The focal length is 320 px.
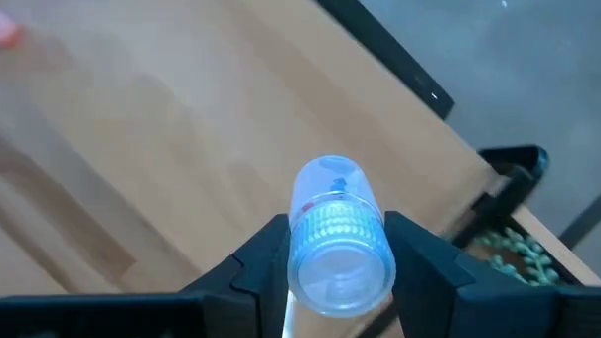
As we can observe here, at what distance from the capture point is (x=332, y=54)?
227 millimetres

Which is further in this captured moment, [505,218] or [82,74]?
[505,218]

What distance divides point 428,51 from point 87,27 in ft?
3.838

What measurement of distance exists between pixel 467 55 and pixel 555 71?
0.335 metres

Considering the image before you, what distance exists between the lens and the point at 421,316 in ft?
0.240

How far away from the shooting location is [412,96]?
223 millimetres

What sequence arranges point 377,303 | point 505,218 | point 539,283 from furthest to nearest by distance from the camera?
point 505,218 > point 539,283 > point 377,303

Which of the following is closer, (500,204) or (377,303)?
(377,303)

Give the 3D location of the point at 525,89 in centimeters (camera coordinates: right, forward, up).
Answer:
(83.3, 115.9, 29.2)

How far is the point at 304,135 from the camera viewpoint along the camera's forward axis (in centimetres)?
22.7

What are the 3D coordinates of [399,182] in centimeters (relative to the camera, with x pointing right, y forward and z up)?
(7.0, 22.4, -0.9)

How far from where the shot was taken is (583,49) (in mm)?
1156

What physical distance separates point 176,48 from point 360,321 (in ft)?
0.755

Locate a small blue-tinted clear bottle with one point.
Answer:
(333,205)

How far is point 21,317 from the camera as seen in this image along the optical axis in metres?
0.035

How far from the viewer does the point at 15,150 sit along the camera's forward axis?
38.9cm

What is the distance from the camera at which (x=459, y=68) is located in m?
1.165

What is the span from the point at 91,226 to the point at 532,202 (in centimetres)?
135.1
